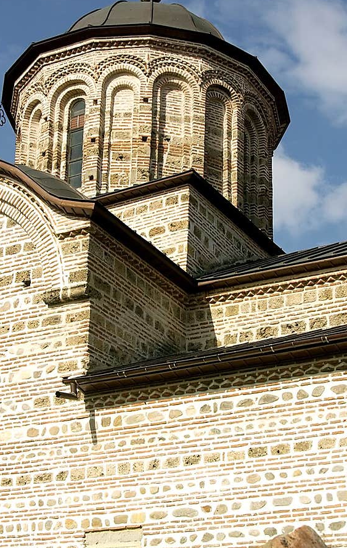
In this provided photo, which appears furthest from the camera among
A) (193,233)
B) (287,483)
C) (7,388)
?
(193,233)

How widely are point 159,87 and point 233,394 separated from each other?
713 centimetres

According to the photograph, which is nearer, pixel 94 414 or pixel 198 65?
pixel 94 414

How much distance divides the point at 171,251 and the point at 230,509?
15.8ft

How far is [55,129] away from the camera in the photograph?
1453 cm

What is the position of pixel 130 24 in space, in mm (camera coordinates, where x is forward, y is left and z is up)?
(14414, 675, 3946)

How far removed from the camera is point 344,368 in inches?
325

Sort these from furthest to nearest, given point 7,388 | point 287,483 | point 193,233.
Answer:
point 193,233 → point 7,388 → point 287,483

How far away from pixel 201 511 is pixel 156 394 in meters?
1.27

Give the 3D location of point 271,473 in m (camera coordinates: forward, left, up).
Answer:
(8.24, -0.89, -1.81)

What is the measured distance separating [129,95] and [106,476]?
284 inches

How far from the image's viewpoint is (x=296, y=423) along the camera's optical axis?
8.28 metres

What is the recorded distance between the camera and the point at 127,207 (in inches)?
515

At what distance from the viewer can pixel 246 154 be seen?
50.1ft

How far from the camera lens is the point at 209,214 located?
13092 millimetres

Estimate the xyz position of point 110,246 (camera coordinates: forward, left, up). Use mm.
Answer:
(10389, 727, 311)

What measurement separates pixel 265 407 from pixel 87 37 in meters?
8.23

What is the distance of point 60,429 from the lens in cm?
946

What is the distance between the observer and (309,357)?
838cm

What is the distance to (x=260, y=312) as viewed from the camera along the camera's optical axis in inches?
432

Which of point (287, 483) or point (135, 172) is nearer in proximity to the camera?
point (287, 483)

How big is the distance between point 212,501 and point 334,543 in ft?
4.02

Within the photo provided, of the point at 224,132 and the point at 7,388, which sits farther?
the point at 224,132
